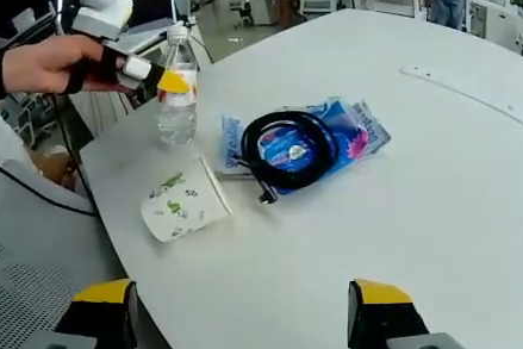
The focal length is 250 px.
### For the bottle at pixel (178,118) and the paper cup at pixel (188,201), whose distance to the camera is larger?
bottle

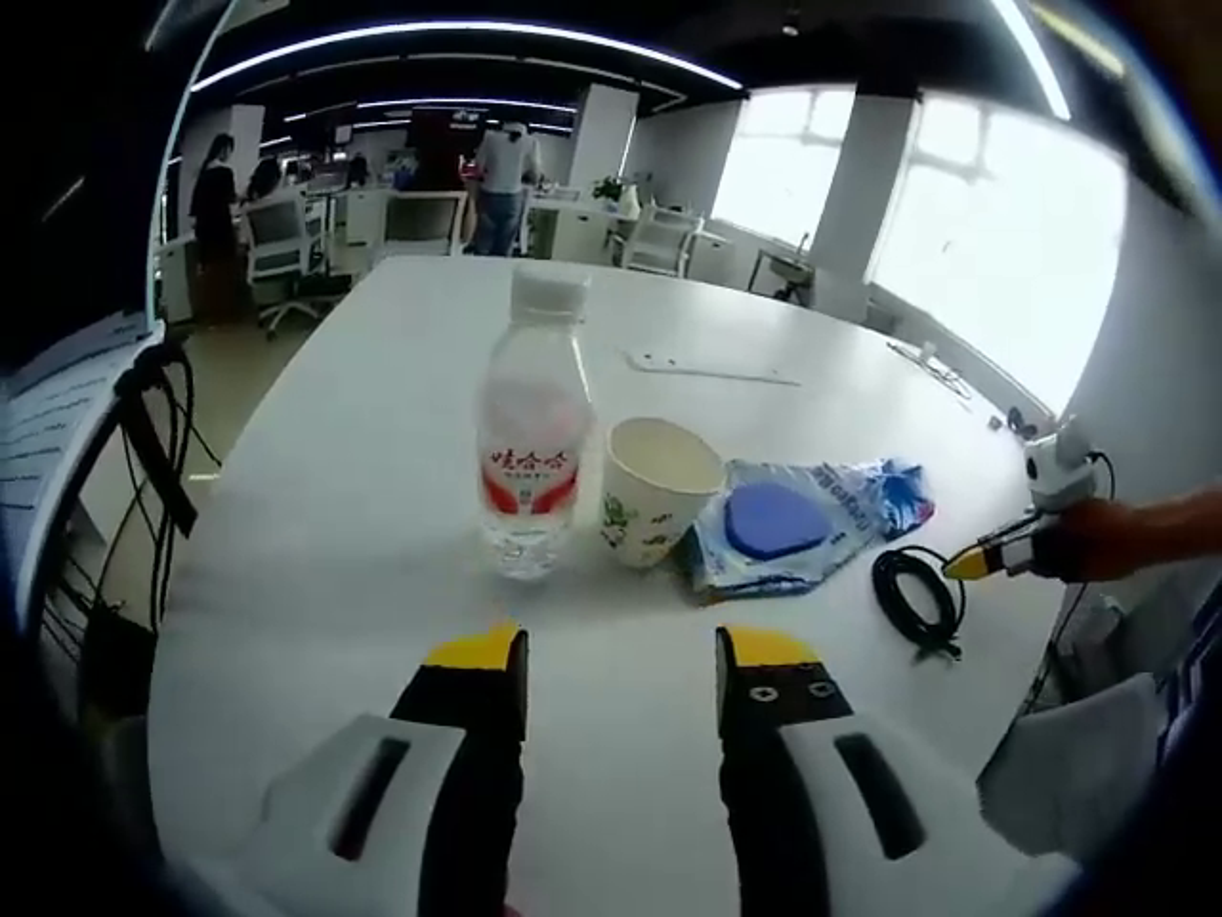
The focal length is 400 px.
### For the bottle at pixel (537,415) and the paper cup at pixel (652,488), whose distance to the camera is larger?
paper cup

